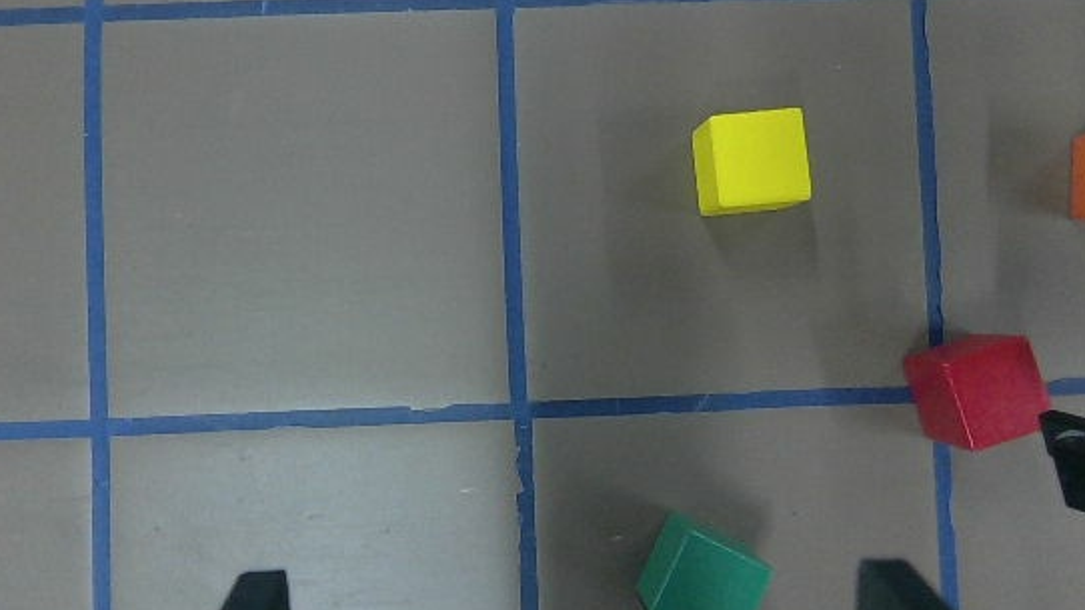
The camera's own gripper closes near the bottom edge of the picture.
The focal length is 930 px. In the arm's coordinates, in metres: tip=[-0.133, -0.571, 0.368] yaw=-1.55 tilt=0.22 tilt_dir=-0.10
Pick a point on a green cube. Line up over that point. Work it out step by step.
Green cube: pixel (703, 585)
Going straight down, the gripper lands at: (506, 422)
Error right in the image ≈ 0.098 m
Error up in the image ≈ -0.080 m
Image right, in the arm's axes = (cos(yaw), sin(yaw)) = (cos(-1.55), sin(-1.55)) = (0.021, -1.000)
Image up, in the arm's axes = (-sin(yaw), cos(yaw)) = (1.000, 0.021)
Move = error right × image right + error up × image up = 0.098 × (0.021, -1.000) + (-0.080) × (1.000, 0.021) = (-0.078, -0.100) m
New position = tip + move = (-0.133, -0.571) + (-0.078, -0.100) = (-0.211, -0.671) m
Length of the move = √((-0.078)² + (-0.100)²) = 0.127 m
Lined up before the move (within 0.02 m)? 0.127 ≥ 0.02, so no
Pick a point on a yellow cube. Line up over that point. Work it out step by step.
Yellow cube: pixel (749, 155)
Going straight down, the gripper lands at: (506, 422)
Error right in the image ≈ 0.130 m
Error up in the image ≈ 0.140 m
Image right, in the arm's axes = (cos(yaw), sin(yaw)) = (cos(-1.55), sin(-1.55)) = (0.021, -1.000)
Image up, in the arm's axes = (-sin(yaw), cos(yaw)) = (1.000, 0.021)
Move = error right × image right + error up × image up = 0.130 × (0.021, -1.000) + 0.140 × (1.000, 0.021) = (0.143, -0.127) m
New position = tip + move = (-0.133, -0.571) + (0.143, -0.127) = (0.010, -0.698) m
Length of the move = √(0.143² + (-0.127)²) = 0.191 m
Lined up before the move (within 0.02 m)? 0.191 ≥ 0.02, so no
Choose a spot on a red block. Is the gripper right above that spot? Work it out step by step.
Red block: pixel (979, 391)
Going straight down, the gripper lands at: (506, 422)
Error right in the image ≈ 0.246 m
Error up in the image ≈ 0.015 m
Image right, in the arm's axes = (cos(yaw), sin(yaw)) = (cos(-1.55), sin(-1.55)) = (0.021, -1.000)
Image up, in the arm's axes = (-sin(yaw), cos(yaw)) = (1.000, 0.021)
Move = error right × image right + error up × image up = 0.246 × (0.021, -1.000) + 0.015 × (1.000, 0.021) = (0.020, -0.246) m
New position = tip + move = (-0.133, -0.571) + (0.020, -0.246) = (-0.113, -0.817) m
Length of the move = √(0.020² + (-0.246)²) = 0.247 m
Lined up (within 0.02 m)? 0.247 ≥ 0.02, so no
